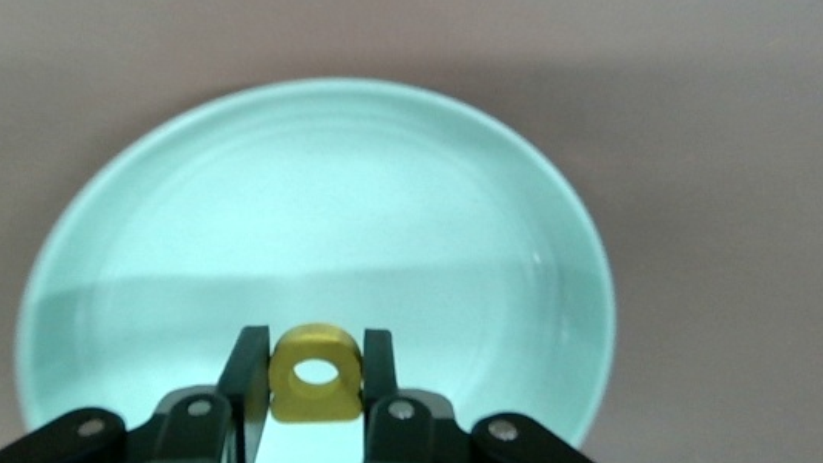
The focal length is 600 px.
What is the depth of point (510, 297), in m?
0.224
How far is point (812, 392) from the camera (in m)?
0.265
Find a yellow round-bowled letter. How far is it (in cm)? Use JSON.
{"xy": [316, 392], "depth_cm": 15.2}
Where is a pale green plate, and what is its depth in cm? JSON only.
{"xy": [325, 195], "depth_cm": 20.6}
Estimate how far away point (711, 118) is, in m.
0.222
